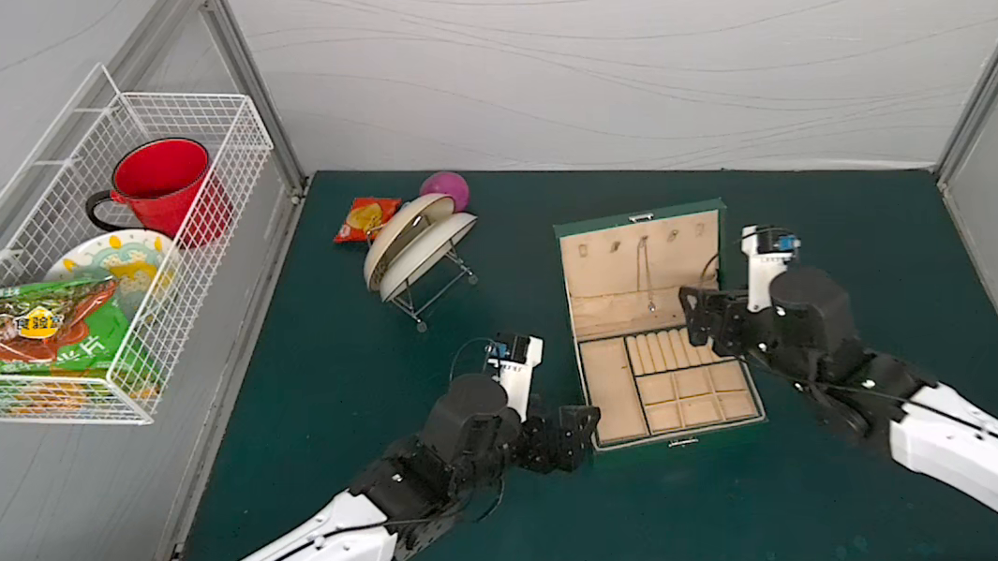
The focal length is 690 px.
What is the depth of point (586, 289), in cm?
93.3
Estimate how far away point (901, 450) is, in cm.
56.5
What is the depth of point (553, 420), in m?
0.725
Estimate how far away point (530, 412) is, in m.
0.730
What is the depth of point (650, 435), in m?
0.861
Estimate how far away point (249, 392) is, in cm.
97.5
